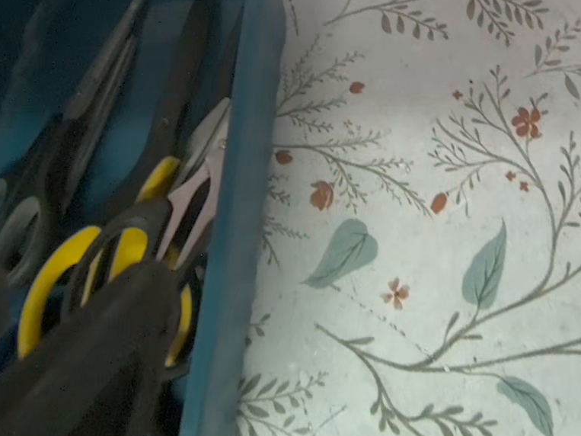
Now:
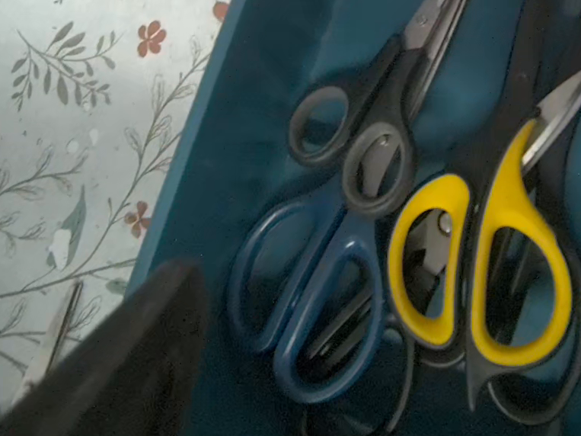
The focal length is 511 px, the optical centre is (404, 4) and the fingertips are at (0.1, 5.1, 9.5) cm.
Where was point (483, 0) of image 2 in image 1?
[150, 61]
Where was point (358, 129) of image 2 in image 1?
[11, 210]
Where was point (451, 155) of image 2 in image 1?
[101, 209]
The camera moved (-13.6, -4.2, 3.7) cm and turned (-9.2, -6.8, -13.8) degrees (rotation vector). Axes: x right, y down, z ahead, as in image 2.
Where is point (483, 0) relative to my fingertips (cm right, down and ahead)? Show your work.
Same point in image 1: (150, 61)
Lens distortion: small
Without the rotation = (150, 61) rotated by (9.2, 6.8, 13.8) degrees = (224, -74)
Disparity in x = 224 − 483 = -259 px
Pixels from centre = 224 − 404 = -180 px
Depth = (focal length × move right − pixels from centre × move ahead) ÷ disparity = (511 × (-13.6) − (-180) × 3.7) ÷ (-259) = (-6949.6 − (-666)) ÷ (-259) = -6283.6 ÷ (-259) = 24.3 cm
Right of the camera = (x − centre x) × depth ÷ focal length = (483 − 404) × 24.3 ÷ 511 = 3.8 cm
Down from the camera = (y − centre y) × depth ÷ focal length = (0 − 4) × 24.3 ÷ 511 = -0.2 cm
From the fingertips = (right, down, depth) − fingertips = (3.8, -0.2, 24.3) − (0.1, 5.1, 9.5) = (3.7, -5.3, 14.8) cm
Between the fingers? no
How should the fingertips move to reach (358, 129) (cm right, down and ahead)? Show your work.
Same point in image 1: (11, 210)
Lens distortion: small
Without the rotation = (11, 210) rotated by (9.2, 6.8, 13.8) degrees = (87, 28)
Disparity in x = 87 − 358 = -271 px
Pixels from centre = 87 − 404 = -317 px
Depth = (focal length × move right − pixels from centre × move ahead) ÷ disparity = (511 × (-13.6) − (-317) × 3.7) ÷ (-271) = (-6949.6 − (-1172.9)) ÷ (-271) = -5776.7 ÷ (-271) = 21.3 cm
Right of the camera ≈ -1.9 cm
Down from the camera ≈ 4.8 cm
From the fingertips = (right, down, depth) − fingertips = (-1.9, 4.8, 21.3) − (0.1, 5.1, 9.5) = (-2.0, -0.3, 11.8) cm
Between the fingers? no
